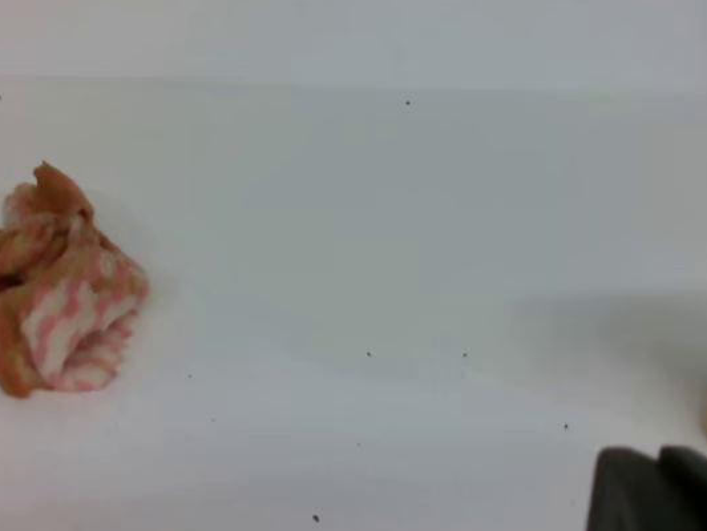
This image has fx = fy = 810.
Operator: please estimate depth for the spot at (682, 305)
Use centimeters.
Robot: 42.0 cm
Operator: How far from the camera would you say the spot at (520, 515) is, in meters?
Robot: 0.299 m
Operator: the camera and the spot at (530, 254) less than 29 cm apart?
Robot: No
